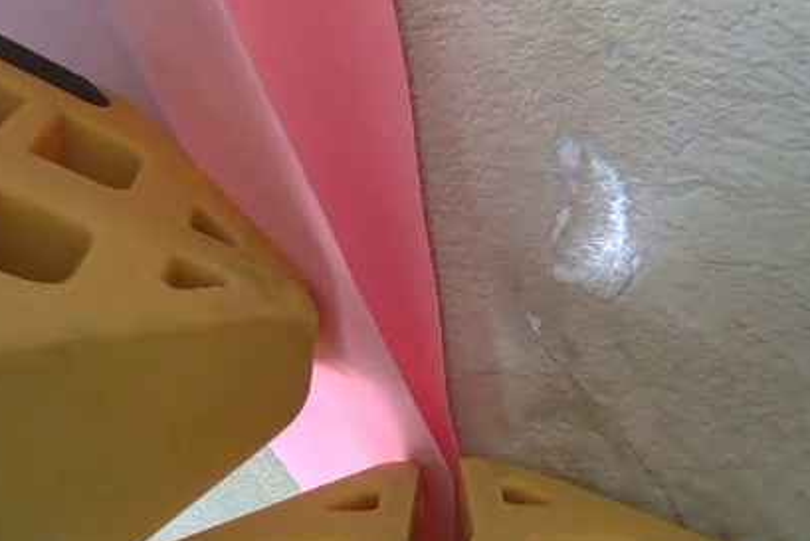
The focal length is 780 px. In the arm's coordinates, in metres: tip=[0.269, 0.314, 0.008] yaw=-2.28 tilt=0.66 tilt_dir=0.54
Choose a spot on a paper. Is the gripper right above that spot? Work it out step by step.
Paper: at (309, 38)
Going straight down, the gripper lands at: (446, 492)
Gap right in the image ≈ -0.015 m
Gap up in the image ≈ 0.053 m
Image right, in the arm's axes = (cos(yaw), sin(yaw)) = (cos(-2.28), sin(-2.28)) = (-0.651, -0.759)
Image up, in the arm's axes = (-sin(yaw), cos(yaw)) = (0.759, -0.651)
Move = gap right × image right + gap up × image up = -0.015 × (-0.651, -0.759) + 0.053 × (0.759, -0.651) = (0.050, -0.023) m
Target = tip + move = (0.269, 0.314) + (0.050, -0.023) = (0.319, 0.291) m
Length of the move = √(0.050² + (-0.023)²) = 0.055 m
Lined up (within 0.02 m)? 0.055 ≥ 0.02, so no
